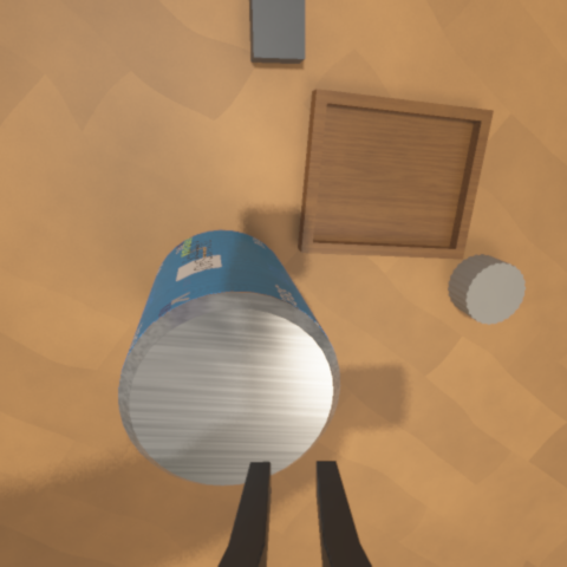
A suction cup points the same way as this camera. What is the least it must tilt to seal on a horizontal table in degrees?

20

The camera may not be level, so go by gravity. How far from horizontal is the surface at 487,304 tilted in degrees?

0

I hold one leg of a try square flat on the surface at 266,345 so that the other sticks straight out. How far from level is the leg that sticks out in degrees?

90

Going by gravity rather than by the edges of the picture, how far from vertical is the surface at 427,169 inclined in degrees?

90

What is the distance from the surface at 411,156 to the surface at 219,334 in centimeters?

16.1

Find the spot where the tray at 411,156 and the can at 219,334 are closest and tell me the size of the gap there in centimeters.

1.2

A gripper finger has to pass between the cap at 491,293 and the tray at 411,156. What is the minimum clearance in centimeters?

0.7

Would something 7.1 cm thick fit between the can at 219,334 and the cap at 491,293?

yes

